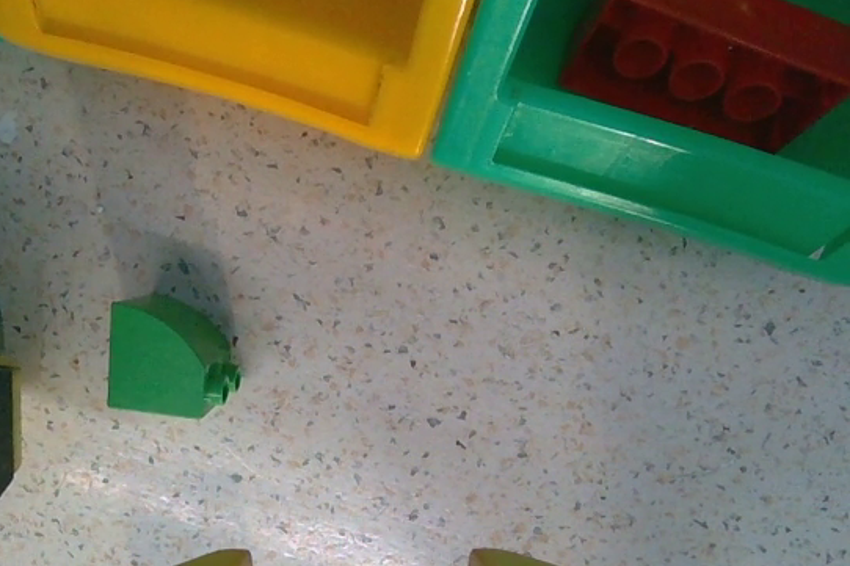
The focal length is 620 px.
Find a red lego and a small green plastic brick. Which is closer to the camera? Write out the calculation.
Red lego: at (695, 49), depth: about 15.3 cm
Small green plastic brick: at (171, 369), depth: about 17.6 cm
Depths: 15.3 < 17.6
Closer to the camera: red lego
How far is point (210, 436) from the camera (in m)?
0.213
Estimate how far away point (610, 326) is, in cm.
19.7
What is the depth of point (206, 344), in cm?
18.7
